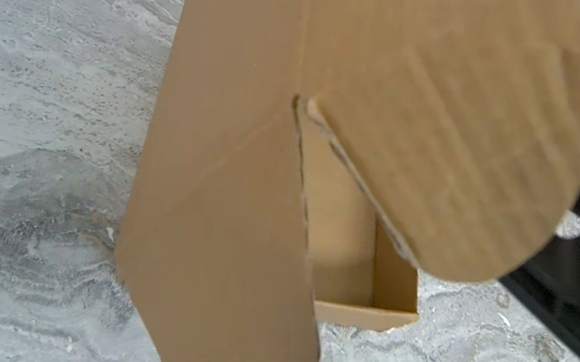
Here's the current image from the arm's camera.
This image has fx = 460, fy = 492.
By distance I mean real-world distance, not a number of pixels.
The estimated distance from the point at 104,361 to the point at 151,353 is 2.1 centimeters.
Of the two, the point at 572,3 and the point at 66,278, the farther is the point at 66,278.
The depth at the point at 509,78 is 6.8 centimeters.
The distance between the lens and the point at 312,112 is 8.5 centimeters.
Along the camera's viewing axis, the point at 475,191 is 8.0 centimeters out.
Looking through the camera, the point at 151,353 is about 24.8 centimeters away.
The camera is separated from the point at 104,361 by 24.0 centimeters.
